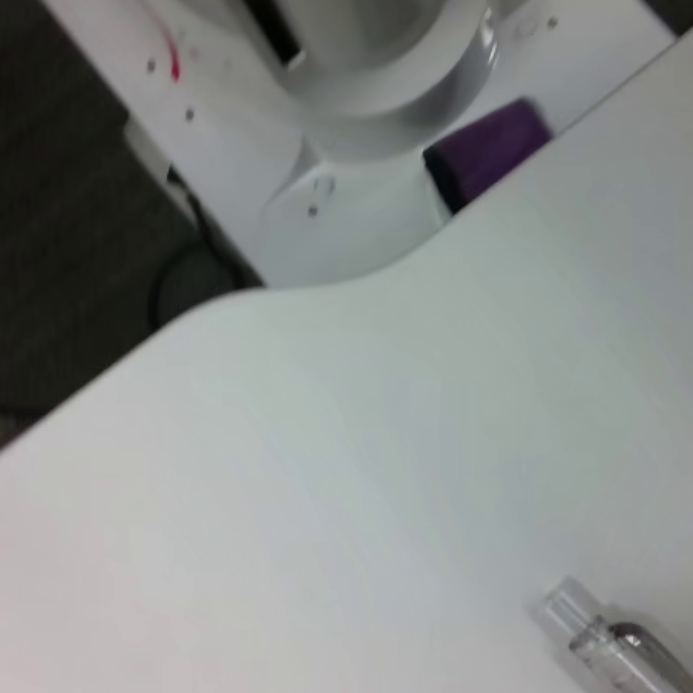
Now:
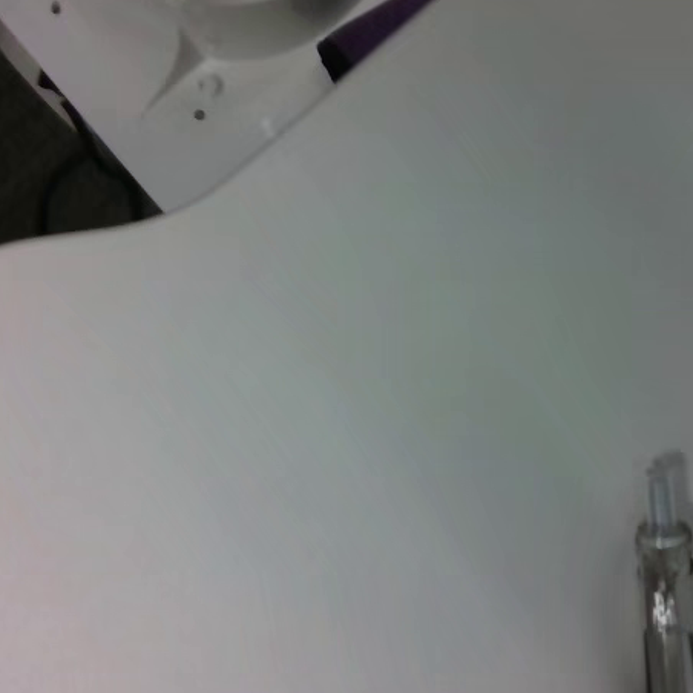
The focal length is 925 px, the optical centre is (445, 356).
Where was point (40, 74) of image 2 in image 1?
[169, 170]
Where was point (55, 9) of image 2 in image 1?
[190, 115]
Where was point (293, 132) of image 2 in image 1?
[476, 209]
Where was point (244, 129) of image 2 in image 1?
[352, 224]
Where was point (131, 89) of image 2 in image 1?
[253, 186]
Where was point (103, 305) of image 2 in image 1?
[318, 340]
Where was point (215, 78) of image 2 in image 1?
[329, 179]
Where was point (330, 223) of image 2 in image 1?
[503, 281]
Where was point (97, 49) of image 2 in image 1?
[226, 151]
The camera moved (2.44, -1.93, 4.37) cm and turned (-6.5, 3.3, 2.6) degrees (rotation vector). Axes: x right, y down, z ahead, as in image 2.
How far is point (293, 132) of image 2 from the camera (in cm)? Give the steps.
In image 1: (476, 209)
Lens distortion: small
With the camera's turn undone = (476, 209) rotated by (6.5, -3.3, -2.6) degrees = (413, 99)
Shift in x = 413 − 293 = 120 px
Pixels from centre = 413 − 445 = -32 px
Depth = (focal length × move right − pixels from centre × move ahead) / shift = (925 × 2.44 − (-32) × 4.37) / 120 = (2257 − (-139.84)) / 120 = 2396.84 / 120 = 20.0 cm
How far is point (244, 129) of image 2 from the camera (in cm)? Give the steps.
In image 1: (352, 224)
Lens distortion: small
With the camera's turn undone = (352, 224) rotated by (6.5, -3.3, -2.6) degrees = (286, 119)
Shift in x = 286 − 244 = 42 px
Pixels from centre = 286 − 445 = -159 px
Depth = (focal length × move right − pixels from centre × move ahead) / shift = (925 × 2.44 − (-159) × 4.37) / 42 = (2257 − (-694.83)) / 42 = 2951.83 / 42 = 70.3 cm
